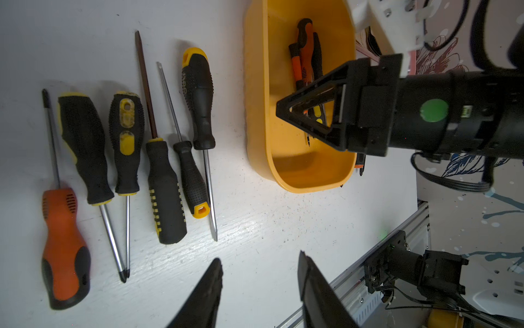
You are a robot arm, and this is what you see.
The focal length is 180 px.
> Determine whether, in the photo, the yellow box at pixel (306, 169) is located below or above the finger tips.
Above
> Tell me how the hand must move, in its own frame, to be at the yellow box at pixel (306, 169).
7.3 cm right, 5.5 cm down, 19.3 cm forward
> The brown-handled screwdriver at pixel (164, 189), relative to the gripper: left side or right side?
Left
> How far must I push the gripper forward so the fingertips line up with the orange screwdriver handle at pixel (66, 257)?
About 2.8 cm
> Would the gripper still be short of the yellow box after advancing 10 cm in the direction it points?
Yes
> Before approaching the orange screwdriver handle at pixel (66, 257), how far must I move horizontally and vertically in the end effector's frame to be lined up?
14.3 cm left, 3.3 cm down
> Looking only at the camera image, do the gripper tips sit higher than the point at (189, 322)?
Yes
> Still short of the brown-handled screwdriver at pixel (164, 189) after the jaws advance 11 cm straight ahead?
No
